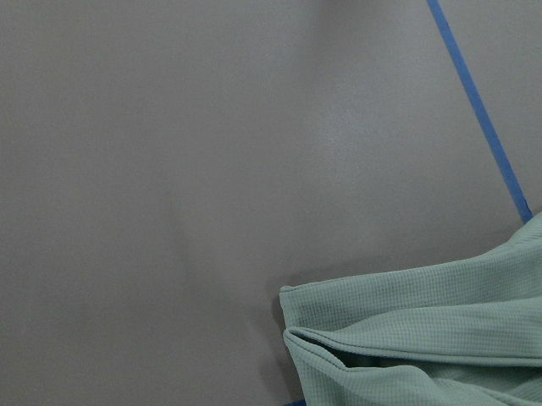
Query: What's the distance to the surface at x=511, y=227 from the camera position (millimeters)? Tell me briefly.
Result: In camera coordinates, the surface at x=511, y=227 has a depth of 274 millimeters.
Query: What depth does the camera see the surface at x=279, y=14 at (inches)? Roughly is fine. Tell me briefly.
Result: The surface at x=279, y=14 lies at roughly 12 inches from the camera.
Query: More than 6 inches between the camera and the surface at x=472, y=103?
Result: Yes
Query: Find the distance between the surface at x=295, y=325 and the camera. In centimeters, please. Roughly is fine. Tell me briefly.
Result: Relative to the camera, the surface at x=295, y=325 sits at a depth of 23 centimeters.
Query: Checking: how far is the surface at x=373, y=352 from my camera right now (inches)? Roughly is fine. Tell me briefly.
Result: Along the camera's viewing axis, the surface at x=373, y=352 is 9 inches out.
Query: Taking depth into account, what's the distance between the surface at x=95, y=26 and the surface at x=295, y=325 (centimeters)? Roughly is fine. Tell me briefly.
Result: The distance separating the surface at x=95, y=26 and the surface at x=295, y=325 is roughly 25 centimeters.
